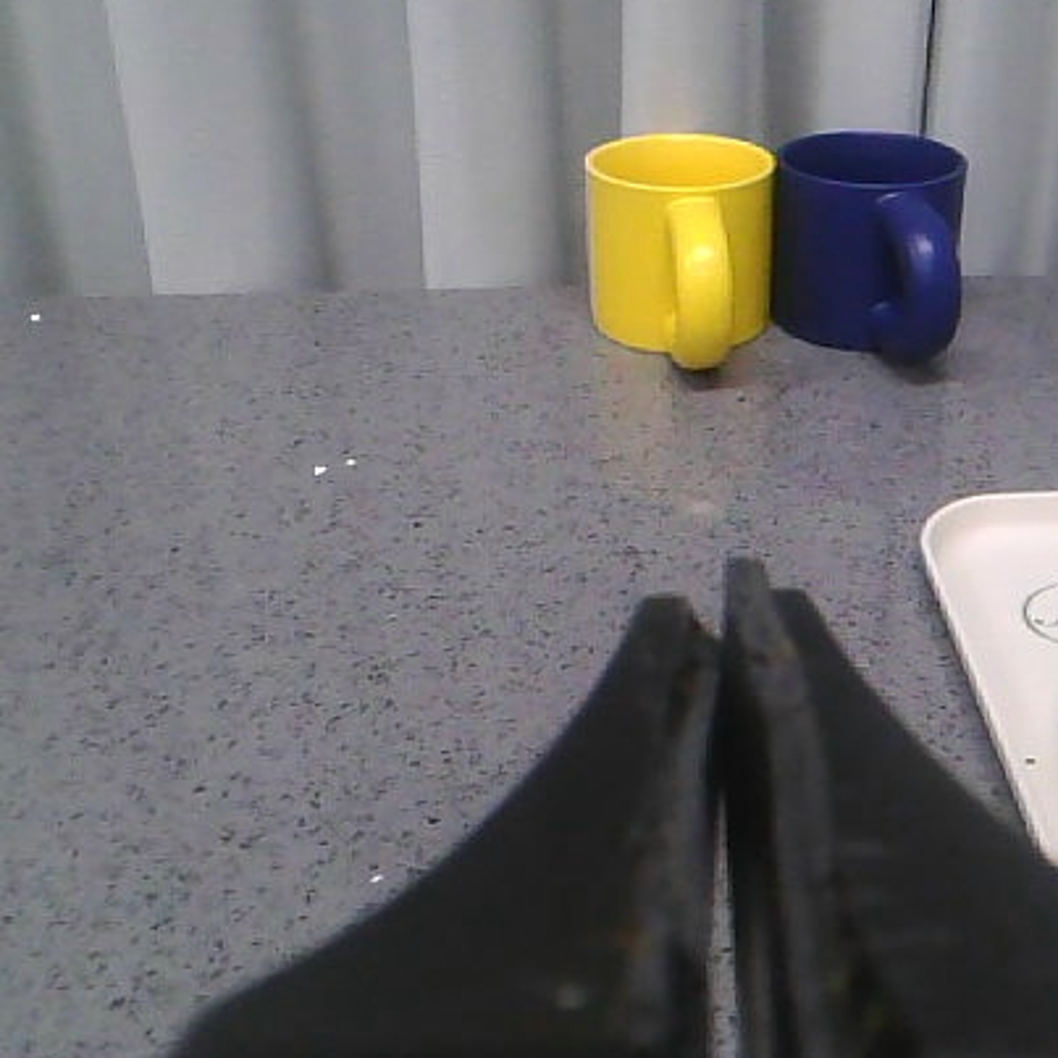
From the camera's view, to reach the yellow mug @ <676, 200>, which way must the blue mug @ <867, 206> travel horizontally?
left
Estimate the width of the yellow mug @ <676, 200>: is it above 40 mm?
yes
